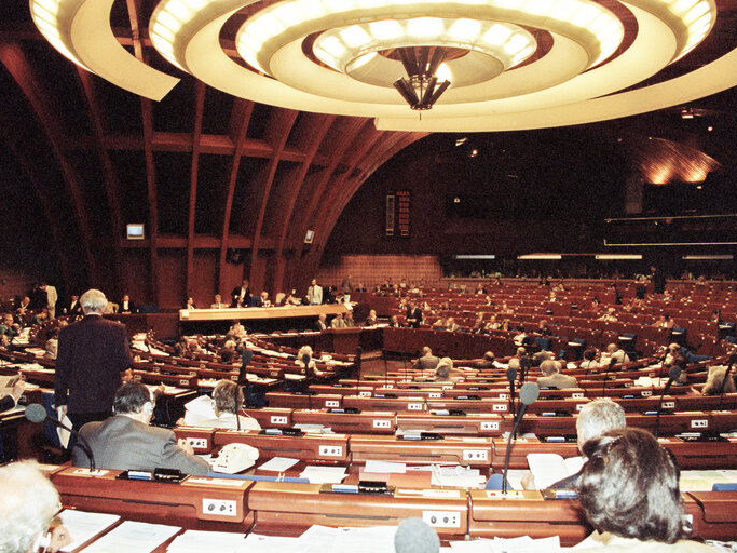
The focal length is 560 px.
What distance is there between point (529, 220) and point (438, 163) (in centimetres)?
576

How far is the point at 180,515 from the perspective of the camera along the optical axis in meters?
2.72

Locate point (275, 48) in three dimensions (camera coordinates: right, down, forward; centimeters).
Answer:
(-116, -285, 691)

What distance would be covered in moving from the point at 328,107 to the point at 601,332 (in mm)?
8041

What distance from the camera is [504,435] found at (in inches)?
182

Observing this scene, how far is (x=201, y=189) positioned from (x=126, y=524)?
18.9 m

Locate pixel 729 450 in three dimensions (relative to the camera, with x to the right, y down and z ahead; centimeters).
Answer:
(236, 114, 367)

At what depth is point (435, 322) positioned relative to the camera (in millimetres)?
18490

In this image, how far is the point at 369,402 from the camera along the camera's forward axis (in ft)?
19.1

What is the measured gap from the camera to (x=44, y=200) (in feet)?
56.6

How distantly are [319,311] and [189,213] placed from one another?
17.4ft

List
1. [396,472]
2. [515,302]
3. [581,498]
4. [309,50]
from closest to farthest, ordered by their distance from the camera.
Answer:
[581,498] → [396,472] → [309,50] → [515,302]

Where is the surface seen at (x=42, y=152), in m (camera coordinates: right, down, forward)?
(-10.07, -3.82, 17.00)

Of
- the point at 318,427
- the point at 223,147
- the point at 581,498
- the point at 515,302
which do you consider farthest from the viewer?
the point at 515,302

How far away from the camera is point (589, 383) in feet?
24.7

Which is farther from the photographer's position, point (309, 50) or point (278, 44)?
point (309, 50)

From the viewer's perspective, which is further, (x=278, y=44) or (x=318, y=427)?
(x=278, y=44)

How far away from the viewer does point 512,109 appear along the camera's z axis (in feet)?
36.0

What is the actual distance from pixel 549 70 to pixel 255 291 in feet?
48.9

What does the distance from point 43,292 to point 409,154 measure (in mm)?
17399

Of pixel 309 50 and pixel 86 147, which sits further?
pixel 86 147

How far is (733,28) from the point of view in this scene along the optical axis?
1032 cm

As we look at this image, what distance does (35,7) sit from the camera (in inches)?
234
